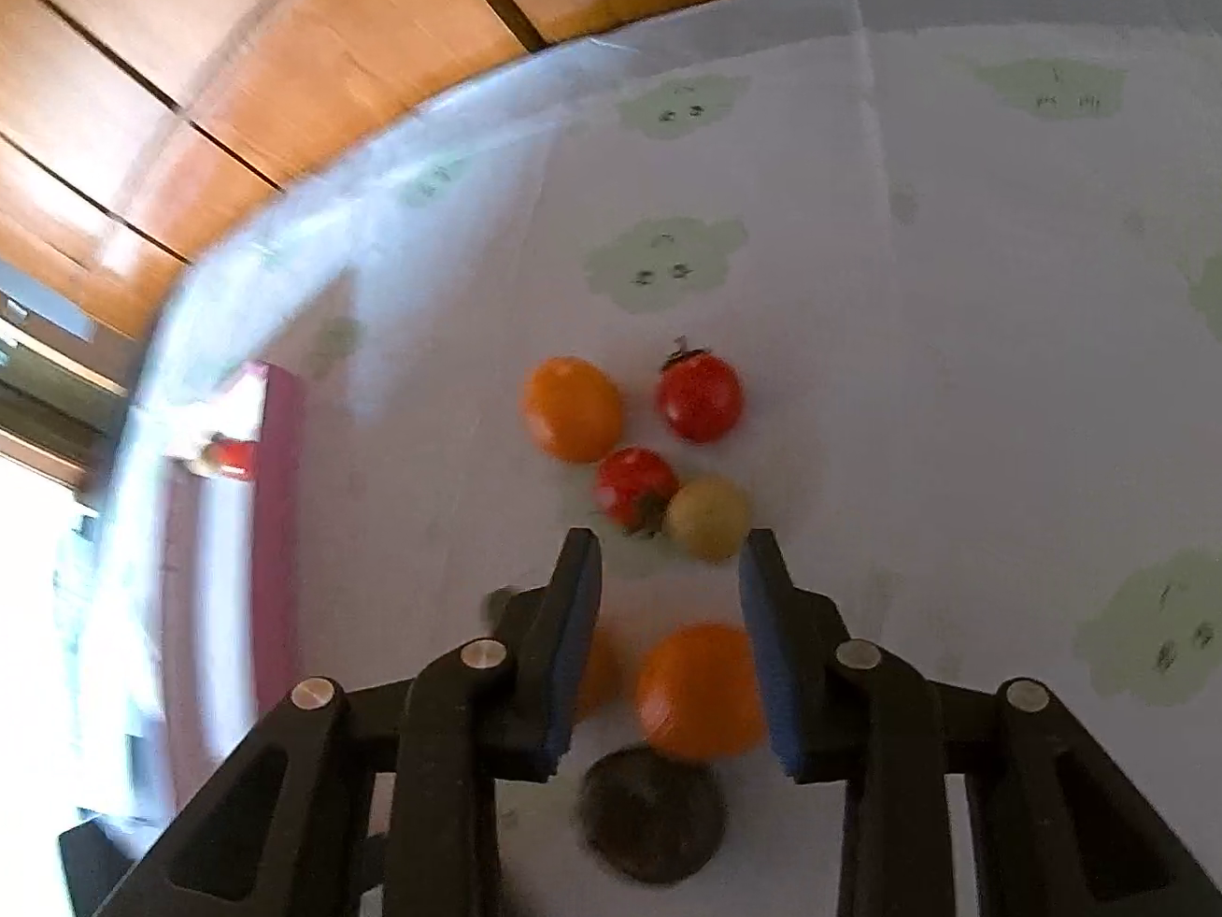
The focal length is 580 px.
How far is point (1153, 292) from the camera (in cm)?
14.2
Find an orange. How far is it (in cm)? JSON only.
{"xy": [699, 690], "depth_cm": 12.9}
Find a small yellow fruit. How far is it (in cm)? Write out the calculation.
Location: (709, 513)
Endpoints: (686, 548), (735, 486)
Size in the image = sqrt((735 - 686)**2 + (548 - 486)**2) = 79 px
Physical size ~ 2.3 cm
Distance from the camera = focal length * physical size / size in the image = 580 * 2.3 / 79 = 16.9 cm
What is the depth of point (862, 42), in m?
0.230
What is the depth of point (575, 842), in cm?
15.1
